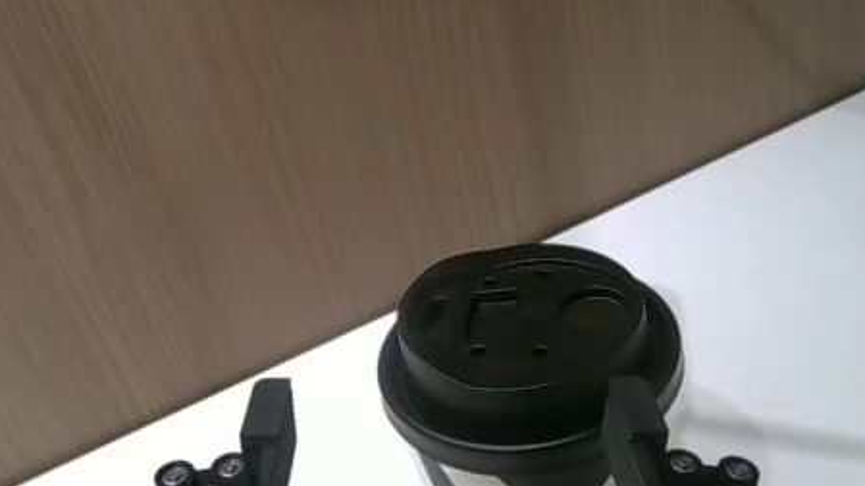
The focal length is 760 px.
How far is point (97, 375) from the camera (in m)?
0.365
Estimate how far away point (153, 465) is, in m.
0.361
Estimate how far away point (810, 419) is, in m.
0.275
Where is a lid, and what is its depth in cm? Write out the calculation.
Location: (503, 350)
Edge pixels: (381, 367), (679, 347)
Apparent span = √((679 - 381)² + (367 - 347)²) = 299 px
Real span ≈ 7.9 cm
Distance = focal length × real span / apparent span = 760 × 7.9 / 299 = 20.1 cm
